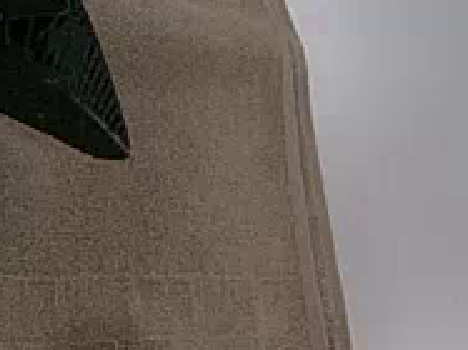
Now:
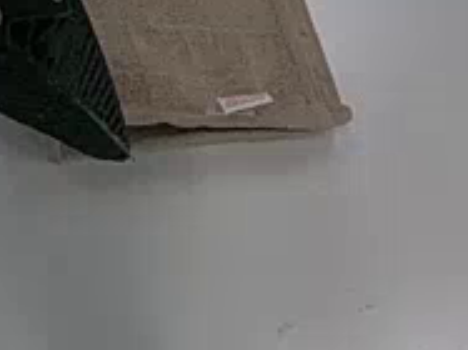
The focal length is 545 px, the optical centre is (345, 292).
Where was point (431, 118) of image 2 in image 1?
[403, 181]
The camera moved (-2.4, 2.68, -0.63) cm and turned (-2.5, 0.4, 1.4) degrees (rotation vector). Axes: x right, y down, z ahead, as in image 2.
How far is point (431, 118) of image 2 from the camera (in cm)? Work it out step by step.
Same point in image 1: (403, 181)
Lens distortion: small
Corrected for the turn = (403, 181) rotated by (2.5, -0.4, -1.4) degrees = (397, 155)
Disparity in y = 155 - 118 = 37 px
Pixels from centre = 155 - 292 = -137 px
Depth = (focal length * move down - pixels from centre * move ahead) / disparity = (545 * 2.68 - (-137) * (-0.63)) / 37 = (1460.6 - 86.31) / 37 = 1374.29 / 37 = 37.1 cm
